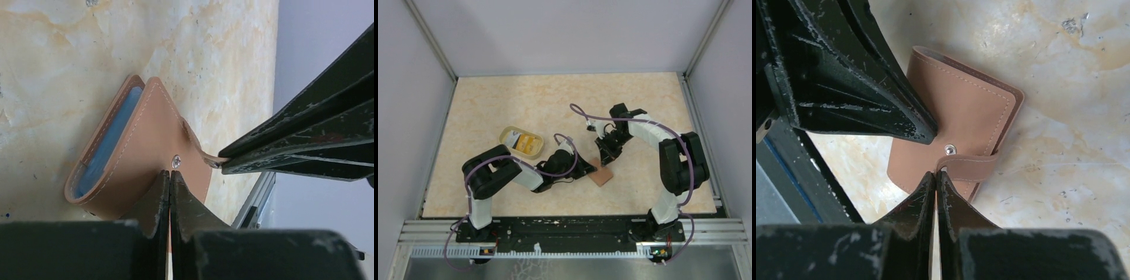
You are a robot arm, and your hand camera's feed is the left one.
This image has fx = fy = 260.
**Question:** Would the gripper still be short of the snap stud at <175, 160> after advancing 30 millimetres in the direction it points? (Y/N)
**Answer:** N

